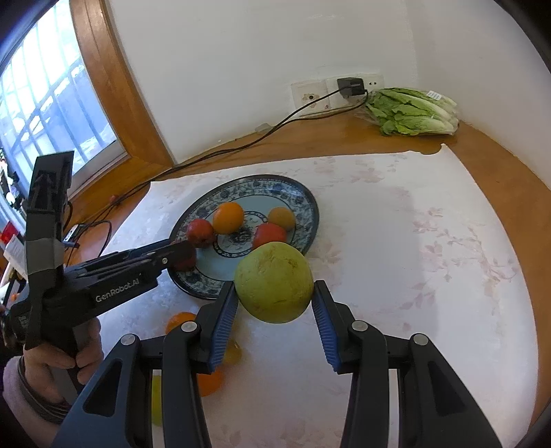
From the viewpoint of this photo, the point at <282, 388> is 122 mm away.
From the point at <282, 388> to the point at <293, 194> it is 201 mm.
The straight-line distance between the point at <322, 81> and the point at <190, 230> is 464 mm.
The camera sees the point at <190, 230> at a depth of 218 mm.
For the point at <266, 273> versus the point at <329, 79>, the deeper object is the point at <329, 79>.
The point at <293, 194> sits 247 mm from the camera.
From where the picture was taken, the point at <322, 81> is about 415 mm away.
